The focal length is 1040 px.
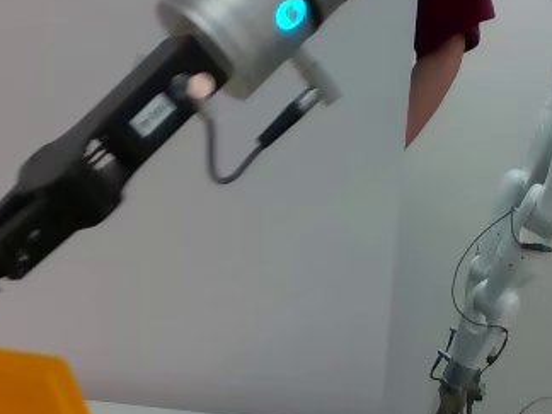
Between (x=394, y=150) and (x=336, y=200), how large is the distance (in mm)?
60

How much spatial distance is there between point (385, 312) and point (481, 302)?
47.10 inches

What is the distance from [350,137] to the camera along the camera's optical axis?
81.7 cm

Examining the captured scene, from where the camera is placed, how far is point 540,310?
2530 mm

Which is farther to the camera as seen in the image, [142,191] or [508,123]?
[508,123]

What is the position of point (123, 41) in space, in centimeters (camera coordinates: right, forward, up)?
(-11.9, 82.3, 12.9)

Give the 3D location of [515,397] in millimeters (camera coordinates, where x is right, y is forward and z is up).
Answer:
(594, 2549, -475)

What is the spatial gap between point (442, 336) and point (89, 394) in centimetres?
190.7

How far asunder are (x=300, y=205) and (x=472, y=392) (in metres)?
1.334

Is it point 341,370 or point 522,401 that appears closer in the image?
point 341,370

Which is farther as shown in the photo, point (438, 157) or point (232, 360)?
point (438, 157)

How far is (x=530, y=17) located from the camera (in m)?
2.532

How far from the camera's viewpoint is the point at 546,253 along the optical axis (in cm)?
190.6

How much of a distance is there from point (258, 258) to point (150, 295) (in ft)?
0.302

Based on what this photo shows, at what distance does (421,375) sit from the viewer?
2.674m

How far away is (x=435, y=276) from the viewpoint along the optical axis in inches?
103.44

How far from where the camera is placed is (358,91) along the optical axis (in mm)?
813

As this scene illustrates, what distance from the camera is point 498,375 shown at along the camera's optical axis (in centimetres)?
256.2

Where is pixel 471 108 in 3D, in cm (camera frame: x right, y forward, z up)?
(48.4, 256.8, 24.6)

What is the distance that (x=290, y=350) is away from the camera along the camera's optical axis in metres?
0.833

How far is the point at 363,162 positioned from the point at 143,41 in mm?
196
